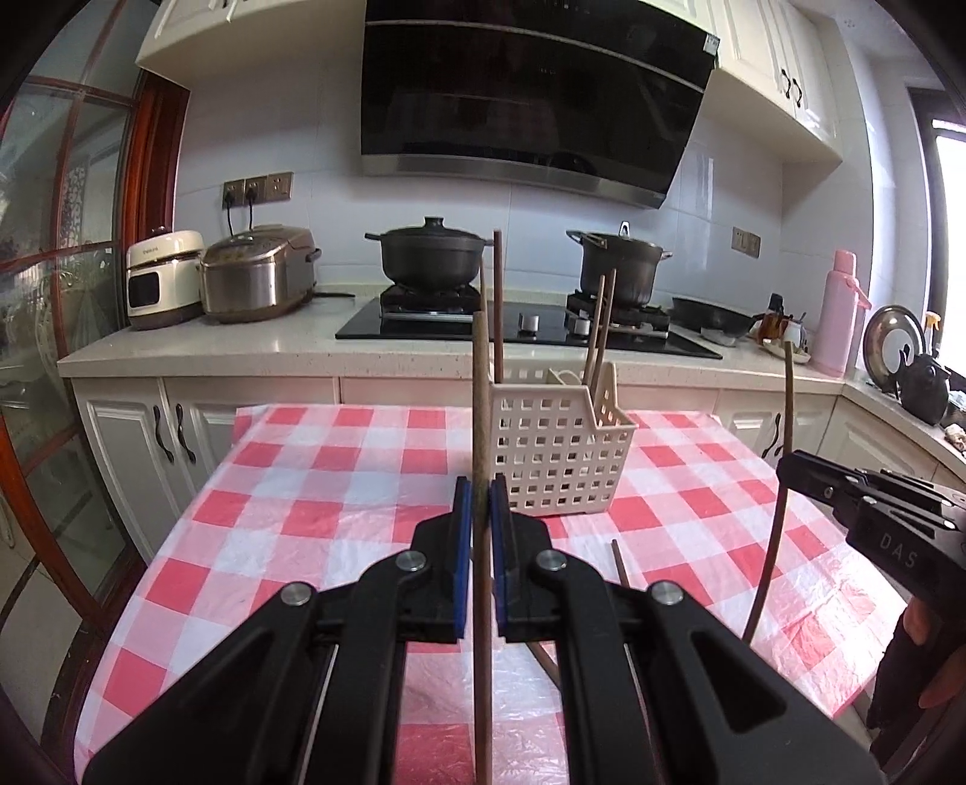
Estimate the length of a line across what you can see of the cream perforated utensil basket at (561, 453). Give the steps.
Physical size ~ 15.7 cm
Edges: (563, 362), (563, 514)
Size in pixels = 514 - 362 = 152 px
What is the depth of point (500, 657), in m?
0.22
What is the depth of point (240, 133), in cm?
78.1
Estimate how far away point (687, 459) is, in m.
0.49
